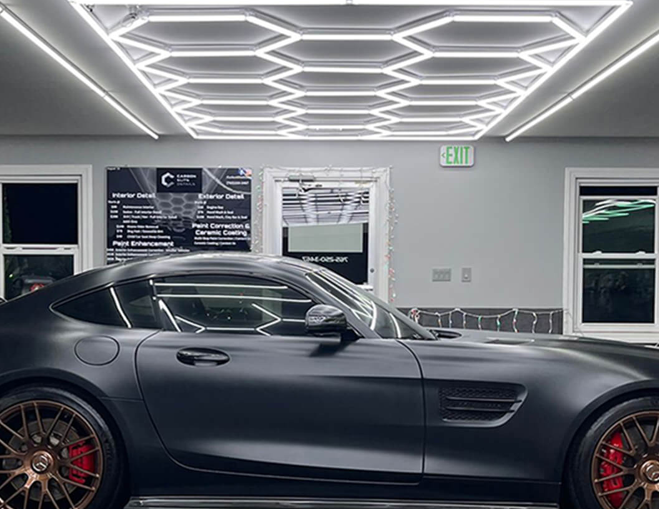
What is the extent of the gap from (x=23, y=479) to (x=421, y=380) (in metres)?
1.63

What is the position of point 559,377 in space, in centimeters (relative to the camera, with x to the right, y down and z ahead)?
(91, 49, 346)

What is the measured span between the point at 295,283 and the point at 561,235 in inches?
225

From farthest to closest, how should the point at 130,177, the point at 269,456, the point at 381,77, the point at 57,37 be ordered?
1. the point at 130,177
2. the point at 381,77
3. the point at 57,37
4. the point at 269,456

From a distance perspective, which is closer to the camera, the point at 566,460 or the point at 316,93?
the point at 566,460

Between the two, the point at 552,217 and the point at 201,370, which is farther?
the point at 552,217

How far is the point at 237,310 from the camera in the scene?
11.9 feet

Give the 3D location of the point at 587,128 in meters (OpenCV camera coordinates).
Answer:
(2.38, -1.16, 7.94)

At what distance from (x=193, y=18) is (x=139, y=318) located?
1510 millimetres

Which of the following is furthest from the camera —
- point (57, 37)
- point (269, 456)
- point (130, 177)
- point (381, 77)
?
point (130, 177)

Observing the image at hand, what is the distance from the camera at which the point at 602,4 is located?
12.3ft

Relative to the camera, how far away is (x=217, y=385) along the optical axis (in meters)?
3.42

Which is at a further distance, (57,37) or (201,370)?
(57,37)

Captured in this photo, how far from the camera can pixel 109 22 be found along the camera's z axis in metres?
4.26

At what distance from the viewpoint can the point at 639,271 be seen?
354 inches

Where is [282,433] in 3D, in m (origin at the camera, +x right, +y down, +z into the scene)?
(-0.19, 0.71, 3.41)

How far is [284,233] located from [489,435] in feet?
18.4

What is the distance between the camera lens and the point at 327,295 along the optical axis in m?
3.62

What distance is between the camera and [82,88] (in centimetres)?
573

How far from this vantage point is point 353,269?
29.0 feet

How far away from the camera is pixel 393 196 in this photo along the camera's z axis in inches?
348

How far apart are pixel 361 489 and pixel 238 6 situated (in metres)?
2.24

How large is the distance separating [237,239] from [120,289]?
510cm
